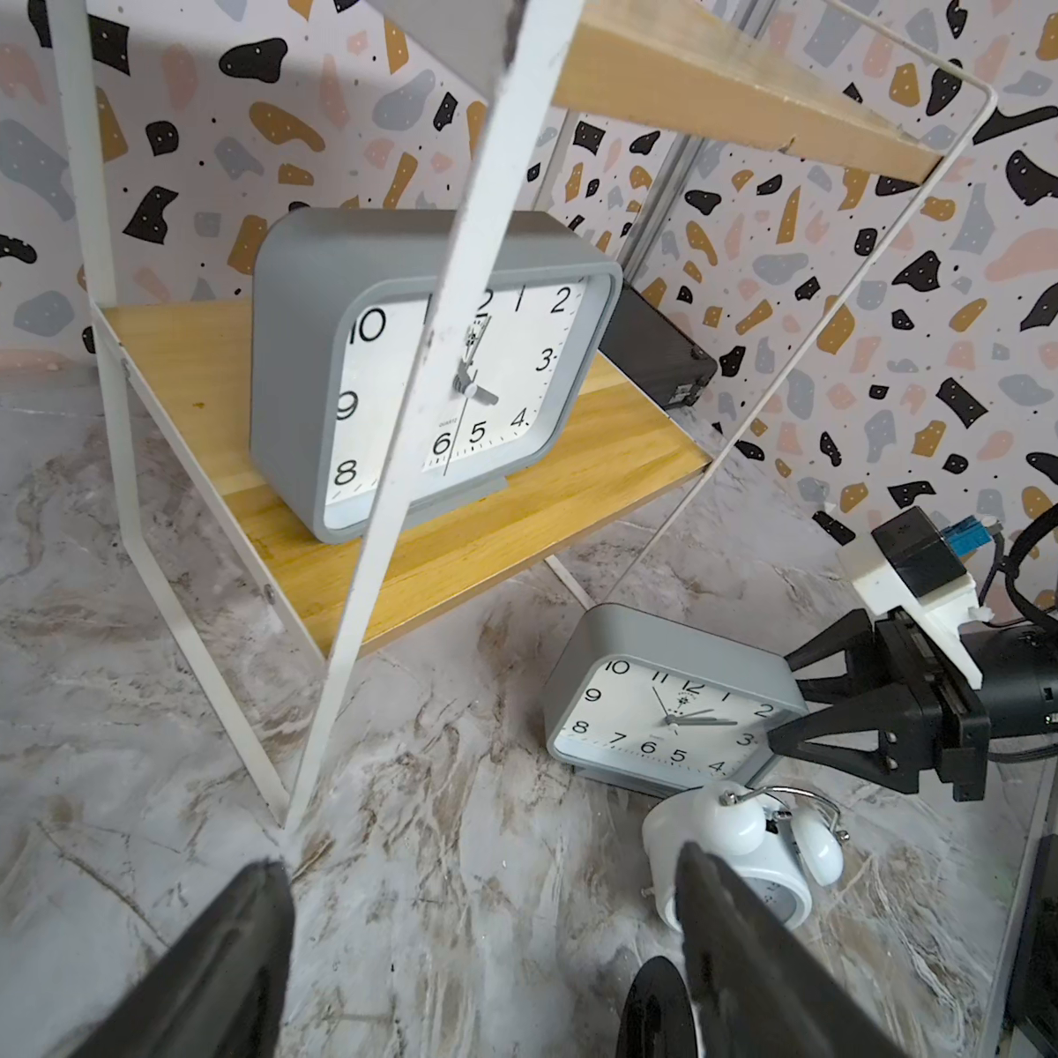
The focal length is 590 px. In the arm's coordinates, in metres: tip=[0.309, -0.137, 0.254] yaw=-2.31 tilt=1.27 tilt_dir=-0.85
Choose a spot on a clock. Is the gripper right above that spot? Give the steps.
Clock: at (664, 699)
Spot straight below the gripper: below the picture
Offset right in the picture ≈ 0.169 m
Offset up in the picture ≈ 0.159 m
Picture right, in the arm's axes = (cos(yaw), sin(yaw)) = (cos(-2.31), sin(-2.31)) = (-0.674, -0.739)
Picture up, in the arm's axes = (-sin(yaw), cos(yaw)) = (0.739, -0.674)
Move = offset right × picture right + offset up × picture up = 0.169 × (-0.674, -0.739) + 0.159 × (0.739, -0.674) = (0.004, -0.232) m
New position = tip + move = (0.309, -0.137) + (0.004, -0.232) = (0.313, -0.369) m
Length of the move = √(0.004² + (-0.232)²) = 0.232 m
Lined up (within 0.02 m)? 0.232 ≥ 0.02, so no
